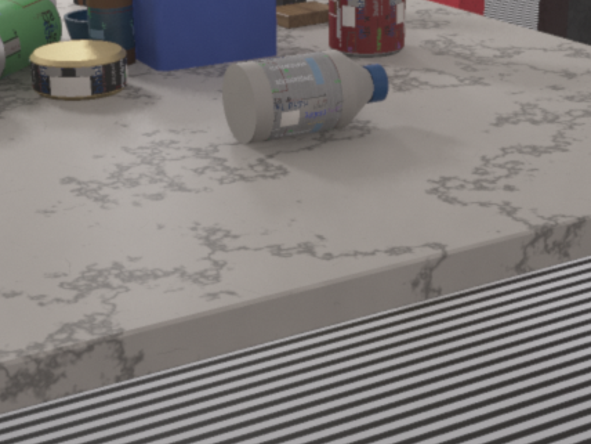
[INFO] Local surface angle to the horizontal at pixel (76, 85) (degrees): 90°
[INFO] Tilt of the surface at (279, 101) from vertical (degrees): 12°
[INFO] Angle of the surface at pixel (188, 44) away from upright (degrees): 0°
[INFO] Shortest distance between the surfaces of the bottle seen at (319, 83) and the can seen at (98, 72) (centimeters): 15.0 cm
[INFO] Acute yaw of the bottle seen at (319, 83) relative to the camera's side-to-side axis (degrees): 27°
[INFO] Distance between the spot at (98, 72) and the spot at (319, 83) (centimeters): 22.8 cm
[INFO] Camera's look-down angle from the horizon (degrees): 21°
